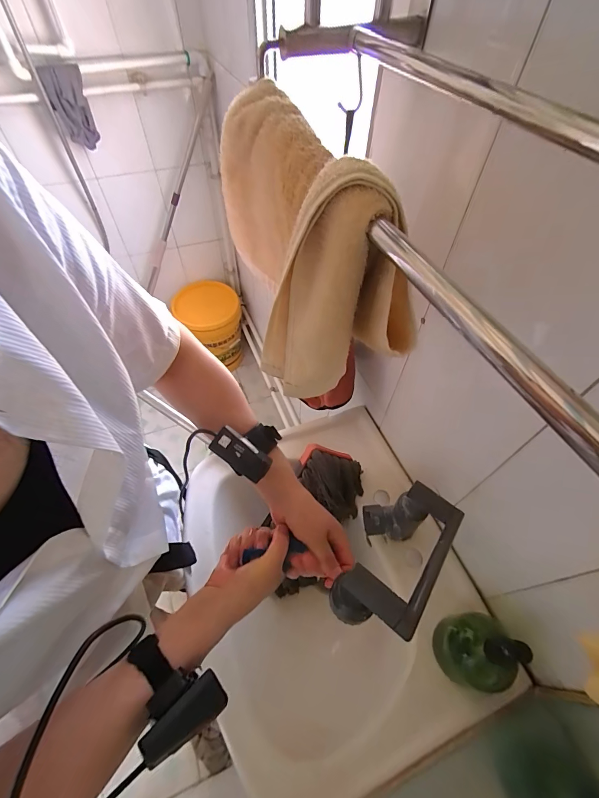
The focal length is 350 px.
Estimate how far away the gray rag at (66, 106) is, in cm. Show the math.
Opposite edges: (55, 64), (90, 150)
Physical size ≈ 25.8 cm
Apparent size = √((90 − 55)² + (150 − 64)²) = 93 px
Distance from the camera = focal length × physical size ÷ apparent size = 350 × 25.8 ÷ 93 = 97.1 cm
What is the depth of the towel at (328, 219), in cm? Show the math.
Opposite edges: (262, 79), (335, 388)
Physical size ≈ 29.8 cm
Apparent size = √((335 − 262)² + (388 − 79)²) = 318 px
Distance from the camera = focal length × physical size ÷ apparent size = 350 × 29.8 ÷ 318 = 32.8 cm
